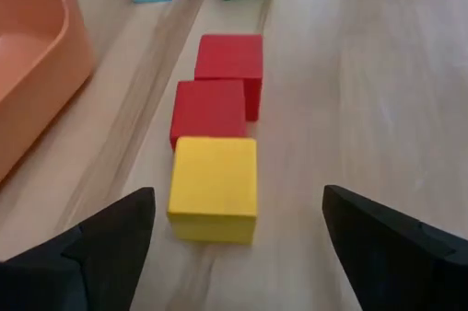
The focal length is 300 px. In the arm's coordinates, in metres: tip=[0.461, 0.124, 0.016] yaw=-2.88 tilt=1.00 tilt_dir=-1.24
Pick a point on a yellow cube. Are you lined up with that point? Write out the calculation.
Yellow cube: at (212, 187)
Where the gripper would land, going straight down: (241, 197)
Error right in the picture ≈ -0.010 m
Error up in the picture ≈ -0.002 m
Picture right, in the arm's axes = (cos(yaw), sin(yaw)) = (cos(-2.88), sin(-2.88)) = (-0.966, -0.259)
Picture up, in the arm's axes = (-sin(yaw), cos(yaw)) = (0.259, -0.966)
Move = error right × picture right + error up × picture up = -0.010 × (-0.966, -0.259) + (-0.002) × (0.259, -0.966) = (0.009, 0.005) m
New position = tip + move = (0.461, 0.124) + (0.009, 0.005) = (0.470, 0.129) m
Distance to move = √(0.009² + 0.005²) = 0.010 m
Lined up (within 0.02 m)? 0.010 < 0.02, so yes
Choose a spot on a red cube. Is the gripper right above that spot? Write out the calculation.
Red cube: at (207, 111)
Where the gripper would land, going straight down: (241, 197)
Error right in the picture ≈ -0.011 m
Error up in the picture ≈ 0.033 m
Picture right, in the arm's axes = (cos(yaw), sin(yaw)) = (cos(-2.88), sin(-2.88)) = (-0.966, -0.259)
Picture up, in the arm's axes = (-sin(yaw), cos(yaw)) = (0.259, -0.966)
Move = error right × picture right + error up × picture up = -0.011 × (-0.966, -0.259) + 0.033 × (0.259, -0.966) = (0.019, -0.029) m
New position = tip + move = (0.461, 0.124) + (0.019, -0.029) = (0.480, 0.095) m
Distance to move = √(0.019² + (-0.029)²) = 0.035 m
Lined up (within 0.02 m)? 0.035 ≥ 0.02, so no
